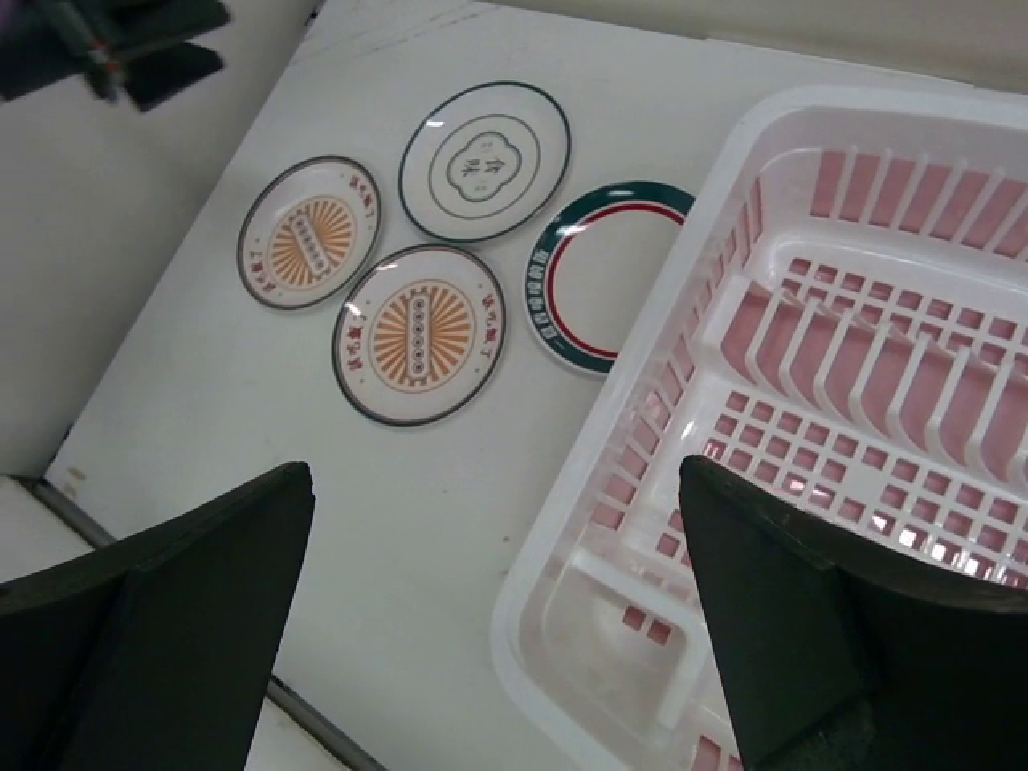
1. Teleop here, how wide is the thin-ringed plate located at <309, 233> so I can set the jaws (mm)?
180 millimeters.
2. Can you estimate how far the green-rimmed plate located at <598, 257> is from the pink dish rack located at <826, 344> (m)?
0.209 meters.
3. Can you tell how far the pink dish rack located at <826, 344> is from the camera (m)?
0.423 meters.
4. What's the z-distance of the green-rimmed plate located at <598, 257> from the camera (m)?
0.557 meters.
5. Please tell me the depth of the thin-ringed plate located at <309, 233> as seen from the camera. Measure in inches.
26.6 inches.
